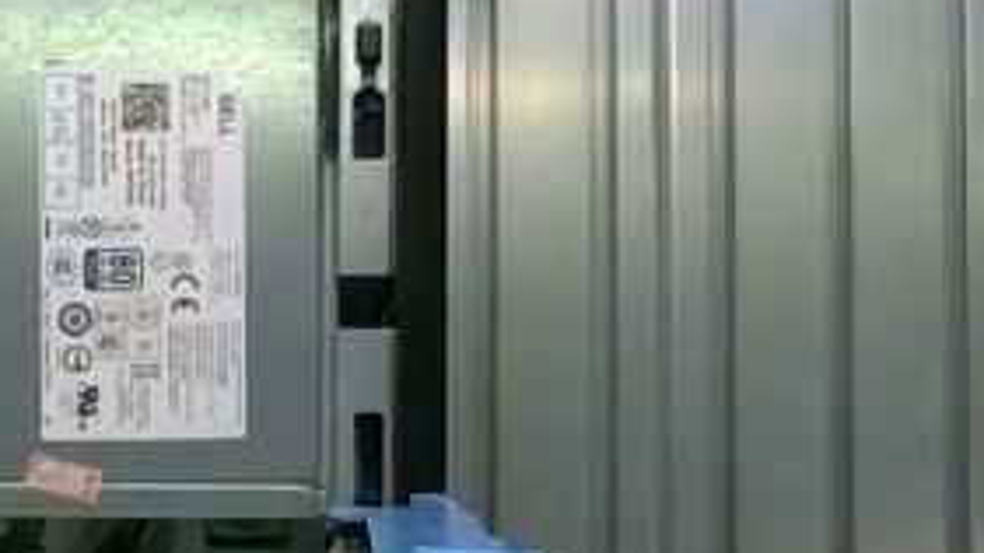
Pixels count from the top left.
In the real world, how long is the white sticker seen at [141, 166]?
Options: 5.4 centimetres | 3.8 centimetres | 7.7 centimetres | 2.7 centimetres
7.7 centimetres
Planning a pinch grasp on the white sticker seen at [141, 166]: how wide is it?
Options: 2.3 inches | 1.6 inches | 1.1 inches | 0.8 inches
1.6 inches
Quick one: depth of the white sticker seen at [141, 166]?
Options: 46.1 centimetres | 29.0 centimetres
29.0 centimetres
